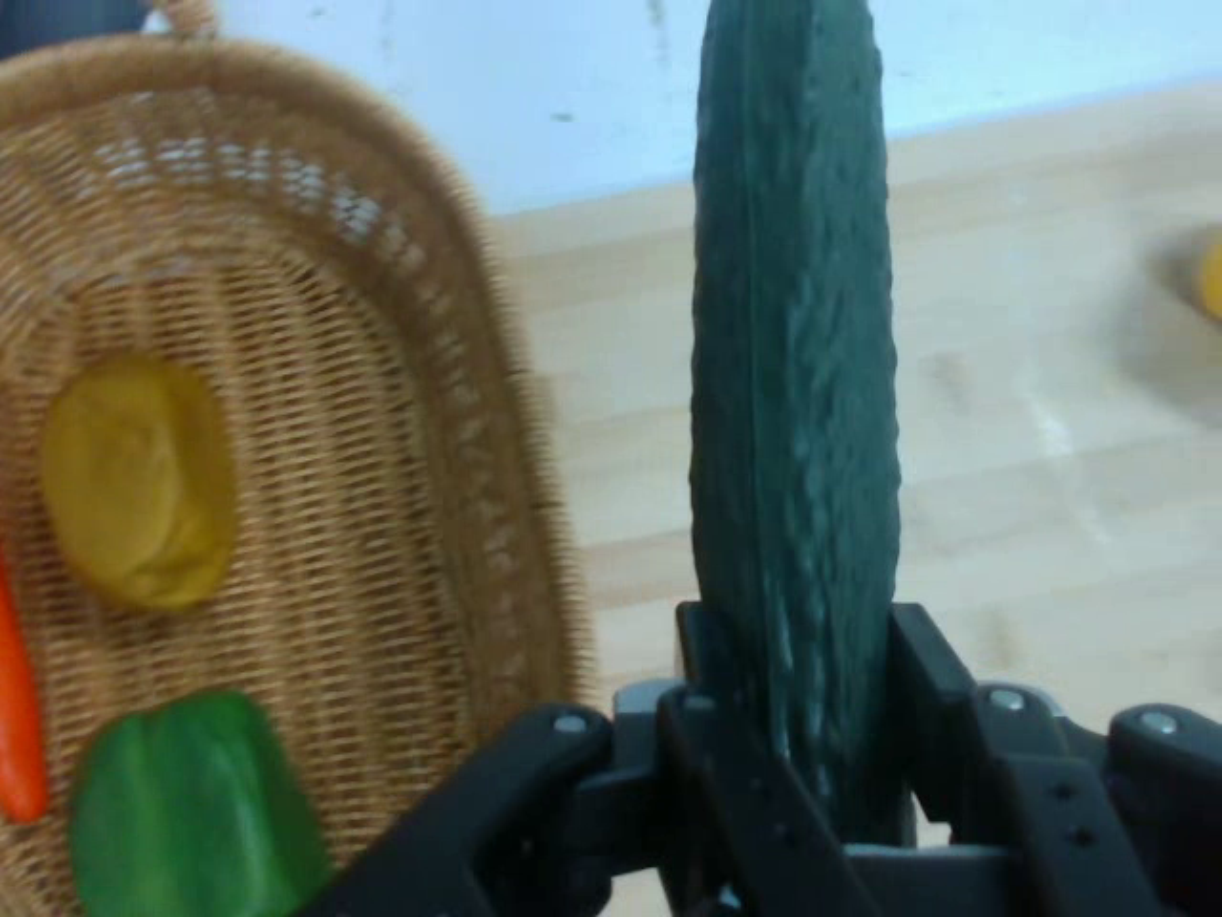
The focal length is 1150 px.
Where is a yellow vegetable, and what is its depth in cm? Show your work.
Position in the image: (140, 480)
Edges: (132, 356), (143, 608)
Span in the image = sqrt((143 - 132)**2 + (608 - 356)**2) = 252 px
Physical span ~ 8.4 cm
Depth = focal length * physical span / span in the image = 1150 * 8.4 / 252 = 38.3 cm
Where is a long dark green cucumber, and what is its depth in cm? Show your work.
Position in the image: (793, 381)
Edges: (692, 415), (896, 415)
Span in the image = 896 - 692 = 204 px
Physical span ~ 3.0 cm
Depth = focal length * physical span / span in the image = 1150 * 3.0 / 204 = 16.9 cm
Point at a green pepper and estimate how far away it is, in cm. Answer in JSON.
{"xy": [184, 812], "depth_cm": 33.3}
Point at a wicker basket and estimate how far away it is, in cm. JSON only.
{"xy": [401, 381], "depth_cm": 43.2}
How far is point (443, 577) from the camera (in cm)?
41.4
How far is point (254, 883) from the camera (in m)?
0.327
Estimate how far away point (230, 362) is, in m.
0.437
